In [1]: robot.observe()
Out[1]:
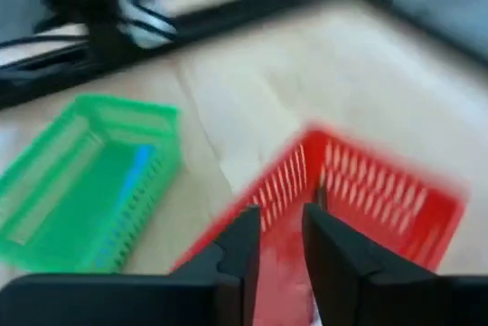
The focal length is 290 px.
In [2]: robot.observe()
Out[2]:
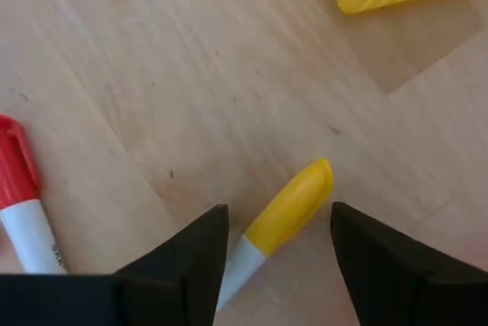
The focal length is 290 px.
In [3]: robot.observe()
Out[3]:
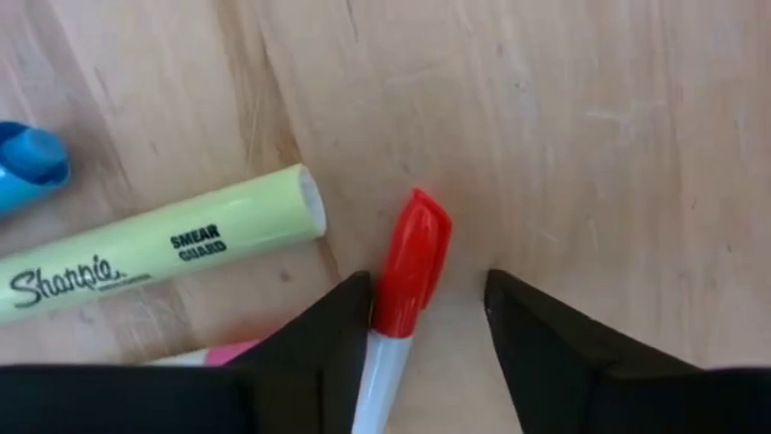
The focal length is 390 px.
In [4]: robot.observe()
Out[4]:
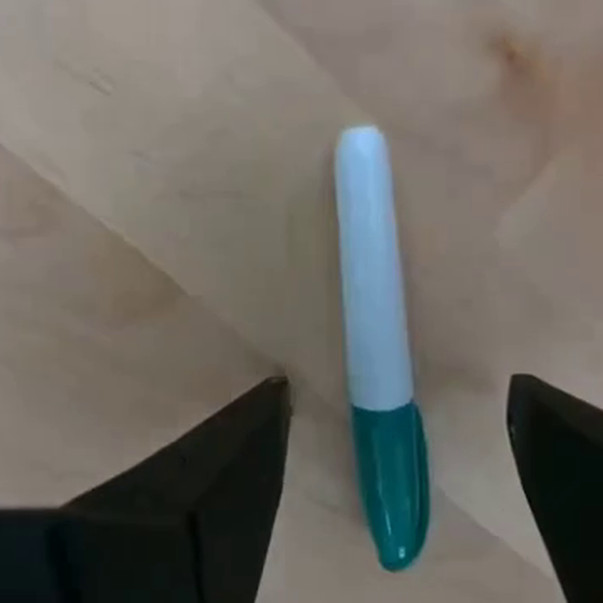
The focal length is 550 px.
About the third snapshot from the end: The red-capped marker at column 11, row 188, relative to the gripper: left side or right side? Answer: Easy: left.
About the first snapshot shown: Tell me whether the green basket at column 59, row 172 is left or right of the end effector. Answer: It's left for the green basket at column 59, row 172.
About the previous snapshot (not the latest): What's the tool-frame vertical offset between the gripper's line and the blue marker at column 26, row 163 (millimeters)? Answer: Target offset 40 millimeters up.
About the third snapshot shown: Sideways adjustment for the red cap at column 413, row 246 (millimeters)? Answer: About 5 millimeters to the left.
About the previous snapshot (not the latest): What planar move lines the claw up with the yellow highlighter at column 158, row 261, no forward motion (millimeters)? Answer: 56 millimeters to the left and 21 millimeters up in the gripper's frame.
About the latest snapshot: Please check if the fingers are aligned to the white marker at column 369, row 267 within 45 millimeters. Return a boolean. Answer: True
